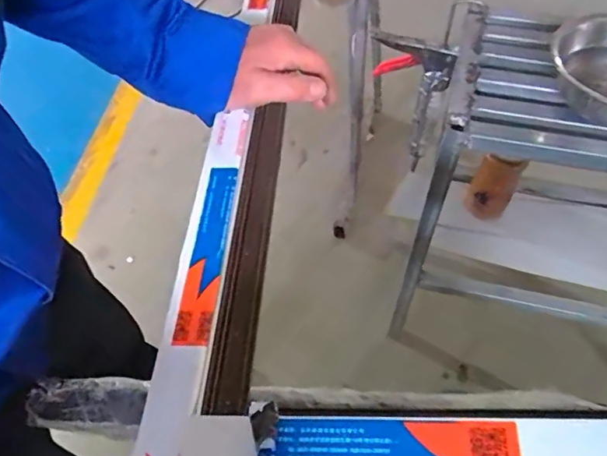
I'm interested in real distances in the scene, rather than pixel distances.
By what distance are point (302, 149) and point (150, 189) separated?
50.0cm

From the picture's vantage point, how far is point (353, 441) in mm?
289

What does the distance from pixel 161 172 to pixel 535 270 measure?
117.0cm

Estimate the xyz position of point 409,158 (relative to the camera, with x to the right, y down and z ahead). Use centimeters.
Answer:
(25.1, -16.4, 114.9)

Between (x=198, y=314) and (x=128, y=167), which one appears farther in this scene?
(x=128, y=167)

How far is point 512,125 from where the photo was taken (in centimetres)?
67.4

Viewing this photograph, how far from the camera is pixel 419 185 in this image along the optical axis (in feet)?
3.780

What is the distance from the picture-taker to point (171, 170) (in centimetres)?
164.8

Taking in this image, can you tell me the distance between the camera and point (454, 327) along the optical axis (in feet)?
3.593

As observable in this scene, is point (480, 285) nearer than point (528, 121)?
No

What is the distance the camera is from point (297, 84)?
1.406 feet

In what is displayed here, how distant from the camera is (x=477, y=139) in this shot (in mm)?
653

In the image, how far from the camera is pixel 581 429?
278 mm

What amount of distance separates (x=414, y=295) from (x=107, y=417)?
0.795m

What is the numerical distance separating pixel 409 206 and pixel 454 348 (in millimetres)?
358

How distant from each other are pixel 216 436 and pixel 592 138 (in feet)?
1.998

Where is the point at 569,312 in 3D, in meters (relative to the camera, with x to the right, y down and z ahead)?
(0.520, 0.166, 0.920)

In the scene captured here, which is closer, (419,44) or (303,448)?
(303,448)

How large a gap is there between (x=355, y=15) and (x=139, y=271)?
1014mm

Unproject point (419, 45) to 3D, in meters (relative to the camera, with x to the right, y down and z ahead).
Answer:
(0.212, -0.334, 0.892)

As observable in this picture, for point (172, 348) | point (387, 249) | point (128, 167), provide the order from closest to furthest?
point (172, 348) → point (387, 249) → point (128, 167)

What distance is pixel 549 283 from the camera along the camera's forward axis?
997 mm

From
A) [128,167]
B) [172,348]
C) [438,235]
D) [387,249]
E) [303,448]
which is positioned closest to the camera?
[303,448]
